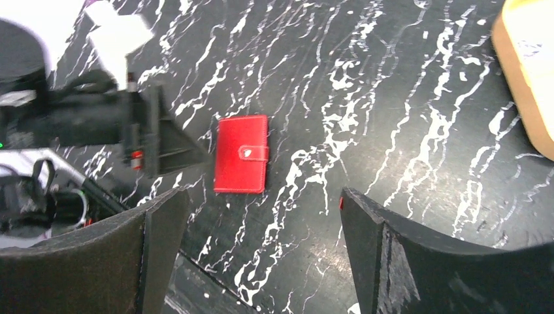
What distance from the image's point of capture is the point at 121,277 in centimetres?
8.4

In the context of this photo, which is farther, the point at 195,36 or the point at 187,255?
the point at 195,36

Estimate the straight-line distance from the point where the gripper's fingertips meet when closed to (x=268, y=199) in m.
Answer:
0.241

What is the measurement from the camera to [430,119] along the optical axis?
0.333 m

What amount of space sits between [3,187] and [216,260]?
0.994 feet

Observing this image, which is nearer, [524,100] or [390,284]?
[390,284]

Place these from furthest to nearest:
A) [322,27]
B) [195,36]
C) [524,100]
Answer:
[195,36]
[322,27]
[524,100]

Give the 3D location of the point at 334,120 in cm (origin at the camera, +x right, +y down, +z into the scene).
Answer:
(7.5, -5.1, 37.1)

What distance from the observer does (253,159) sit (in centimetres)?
37.7

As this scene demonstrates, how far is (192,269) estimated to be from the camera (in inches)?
16.34

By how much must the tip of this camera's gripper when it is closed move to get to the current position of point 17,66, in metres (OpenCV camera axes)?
(-0.177, -0.084, 0.050)

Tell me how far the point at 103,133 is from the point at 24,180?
219 millimetres

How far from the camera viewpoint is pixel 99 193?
492mm

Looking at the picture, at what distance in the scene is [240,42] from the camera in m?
0.439

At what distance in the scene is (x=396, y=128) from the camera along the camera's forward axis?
0.344 m

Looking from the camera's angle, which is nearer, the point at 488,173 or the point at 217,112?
the point at 488,173

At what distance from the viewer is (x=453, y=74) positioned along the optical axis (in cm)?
33.1

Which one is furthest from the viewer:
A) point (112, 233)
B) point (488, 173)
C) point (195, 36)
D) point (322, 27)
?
point (195, 36)

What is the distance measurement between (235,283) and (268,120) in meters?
0.230

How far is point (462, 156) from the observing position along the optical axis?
0.316 m

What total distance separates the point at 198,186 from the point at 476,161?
36.2 cm

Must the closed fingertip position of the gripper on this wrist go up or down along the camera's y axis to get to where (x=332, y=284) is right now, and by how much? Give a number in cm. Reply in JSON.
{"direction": "down", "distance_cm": 13.4}

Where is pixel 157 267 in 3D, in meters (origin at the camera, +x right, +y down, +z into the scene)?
(-0.047, 0.042, 0.109)

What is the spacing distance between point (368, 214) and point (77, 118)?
28.7cm

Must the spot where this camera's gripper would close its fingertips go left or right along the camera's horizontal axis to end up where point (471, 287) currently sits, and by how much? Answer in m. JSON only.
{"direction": "right", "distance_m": 0.045}

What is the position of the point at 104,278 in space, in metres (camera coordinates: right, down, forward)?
(-0.047, 0.032, 0.076)

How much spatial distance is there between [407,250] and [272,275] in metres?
0.325
